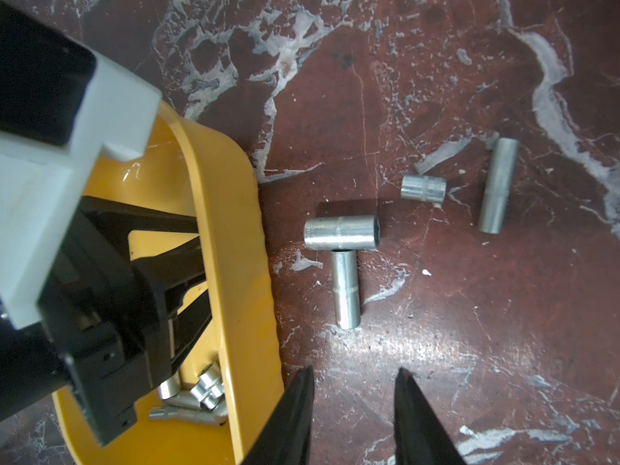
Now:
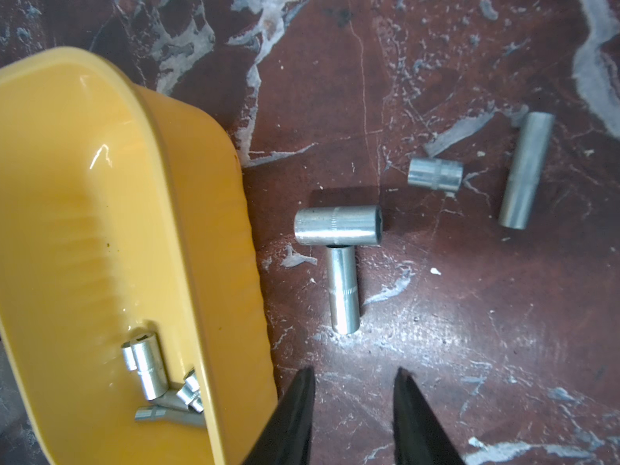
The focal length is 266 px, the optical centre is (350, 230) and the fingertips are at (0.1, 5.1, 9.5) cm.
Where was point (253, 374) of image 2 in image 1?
[264, 372]
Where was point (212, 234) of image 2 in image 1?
[235, 239]
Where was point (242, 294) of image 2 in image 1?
[256, 297]
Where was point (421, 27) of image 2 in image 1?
[410, 69]
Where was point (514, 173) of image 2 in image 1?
[489, 188]
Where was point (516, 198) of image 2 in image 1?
[492, 208]
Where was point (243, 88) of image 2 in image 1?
[261, 116]
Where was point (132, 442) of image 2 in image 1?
[147, 441]
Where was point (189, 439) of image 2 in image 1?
[200, 437]
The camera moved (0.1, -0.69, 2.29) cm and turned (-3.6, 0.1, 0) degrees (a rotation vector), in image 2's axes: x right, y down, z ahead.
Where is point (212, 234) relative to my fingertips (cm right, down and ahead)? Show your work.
Same point in image 1: (235, 239)
Lens distortion: small
Without the rotation = (235, 239) rotated by (3.6, -0.1, 0) degrees = (234, 222)
Parallax in x = 234 − 212 = 22 px
Pixels from centre = 234 − 350 = -116 px
Depth = (focal length × move right − pixels from centre × move ahead) ÷ parallax = (266 × 0.1 − (-116) × 2.29) ÷ 22 = (26.6 − (-265.64)) ÷ 22 = 292.24 ÷ 22 = 13.3 cm
Right of the camera = (x − centre x) × depth ÷ focal length = (212 − 350) × 13.3 ÷ 266 = -6.9 cm
Down from the camera = (y − centre y) × depth ÷ focal length = (234 − 230) × 13.3 ÷ 266 = 0.2 cm
From the fingertips = (right, down, depth) − fingertips = (-6.9, 0.2, 13.3) − (0.1, 5.1, 9.5) = (-7.0, -4.9, 3.8) cm
Between the fingers? no
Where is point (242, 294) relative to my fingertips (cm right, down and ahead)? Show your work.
Same point in image 1: (256, 297)
Lens distortion: small, but non-square pixels can throw off triangulation
Depth ≈ 15.8 cm
Right of the camera ≈ -6.4 cm
Down from the camera ≈ 3.6 cm
From the fingertips = (right, down, depth) − fingertips = (-6.4, 3.6, 15.8) − (0.1, 5.1, 9.5) = (-6.5, -1.5, 6.3) cm
Between the fingers? no
